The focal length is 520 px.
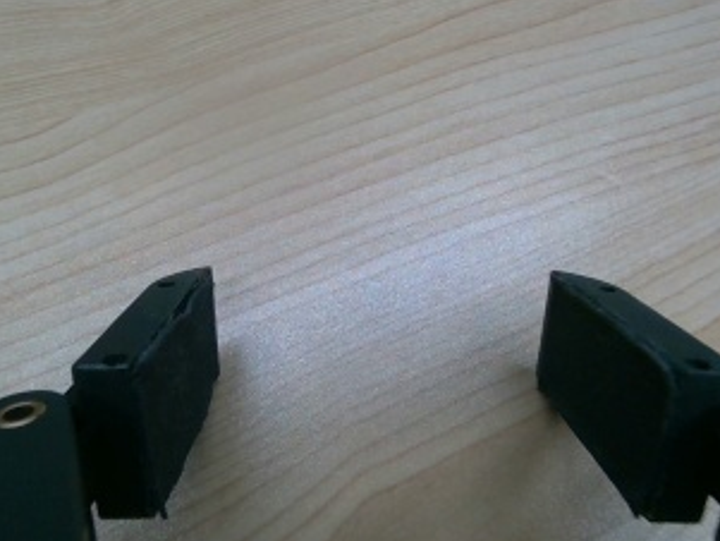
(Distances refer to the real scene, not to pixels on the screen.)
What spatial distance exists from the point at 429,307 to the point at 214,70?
0.314ft

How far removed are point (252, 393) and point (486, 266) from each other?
59mm

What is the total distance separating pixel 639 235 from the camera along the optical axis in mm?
128

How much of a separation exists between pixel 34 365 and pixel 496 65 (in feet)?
0.475

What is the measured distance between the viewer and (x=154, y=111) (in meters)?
0.141

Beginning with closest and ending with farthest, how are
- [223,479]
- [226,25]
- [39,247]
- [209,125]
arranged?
[223,479], [39,247], [209,125], [226,25]

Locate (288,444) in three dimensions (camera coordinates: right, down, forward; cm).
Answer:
(-1.4, 3.3, 9.8)

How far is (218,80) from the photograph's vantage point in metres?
0.149

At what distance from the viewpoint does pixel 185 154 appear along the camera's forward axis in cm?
13.4

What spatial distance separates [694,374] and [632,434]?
0.50 inches

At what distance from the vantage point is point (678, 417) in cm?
6.5

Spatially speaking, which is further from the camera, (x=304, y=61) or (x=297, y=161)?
(x=304, y=61)

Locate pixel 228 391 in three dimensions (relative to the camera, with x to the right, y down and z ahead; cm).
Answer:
(-2.6, 2.4, 10.3)

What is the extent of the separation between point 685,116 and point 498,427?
0.108m

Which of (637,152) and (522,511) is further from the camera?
(637,152)

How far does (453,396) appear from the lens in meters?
0.105

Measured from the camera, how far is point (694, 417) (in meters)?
0.065

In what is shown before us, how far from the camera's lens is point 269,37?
0.160 metres

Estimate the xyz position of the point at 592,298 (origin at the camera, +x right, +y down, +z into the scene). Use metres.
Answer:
(0.036, 0.004, 0.082)

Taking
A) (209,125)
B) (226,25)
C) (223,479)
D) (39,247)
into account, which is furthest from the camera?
(226,25)

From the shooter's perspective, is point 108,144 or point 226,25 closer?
point 108,144

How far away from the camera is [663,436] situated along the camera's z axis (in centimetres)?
6.6

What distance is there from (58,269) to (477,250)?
9.6 centimetres
